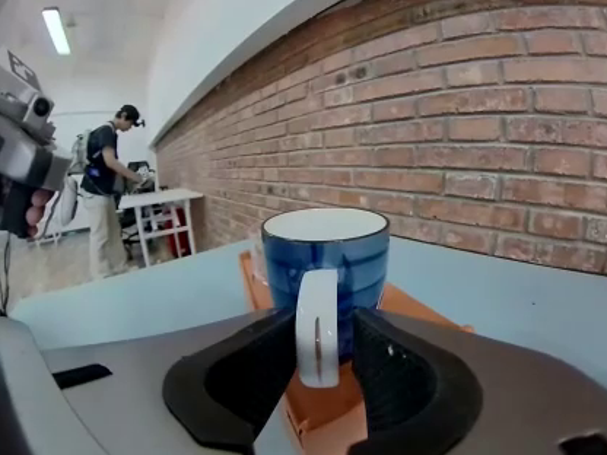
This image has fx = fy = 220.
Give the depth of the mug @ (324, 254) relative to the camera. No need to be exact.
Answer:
About 9 cm from the camera.
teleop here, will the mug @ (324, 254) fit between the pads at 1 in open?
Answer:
nope
